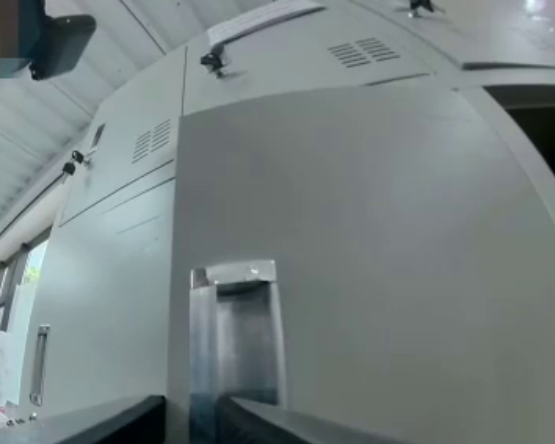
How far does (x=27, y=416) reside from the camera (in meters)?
0.120

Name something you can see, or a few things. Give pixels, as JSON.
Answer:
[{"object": "grey metal locker door", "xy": [361, 286]}]

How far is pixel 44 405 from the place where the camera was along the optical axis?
129 millimetres

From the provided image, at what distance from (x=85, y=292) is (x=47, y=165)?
7.764ft

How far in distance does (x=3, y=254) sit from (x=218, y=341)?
4.085 metres

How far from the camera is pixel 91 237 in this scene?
0.245m

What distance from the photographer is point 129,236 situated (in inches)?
8.81

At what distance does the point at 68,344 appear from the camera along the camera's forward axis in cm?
16.8

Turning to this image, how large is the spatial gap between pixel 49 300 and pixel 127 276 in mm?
170

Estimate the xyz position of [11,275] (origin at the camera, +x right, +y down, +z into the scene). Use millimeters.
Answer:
(-3269, 495, 1702)

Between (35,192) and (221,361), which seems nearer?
(221,361)

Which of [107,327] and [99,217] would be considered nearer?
[107,327]

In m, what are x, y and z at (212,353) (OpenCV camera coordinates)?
(-0.029, 0.064, 0.101)

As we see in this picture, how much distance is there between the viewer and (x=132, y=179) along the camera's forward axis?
27.7 cm

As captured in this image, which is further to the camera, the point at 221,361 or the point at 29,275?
the point at 29,275

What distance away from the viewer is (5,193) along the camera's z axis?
1.546 m

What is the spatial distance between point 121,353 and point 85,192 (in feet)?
0.987

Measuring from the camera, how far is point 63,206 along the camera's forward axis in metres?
0.323
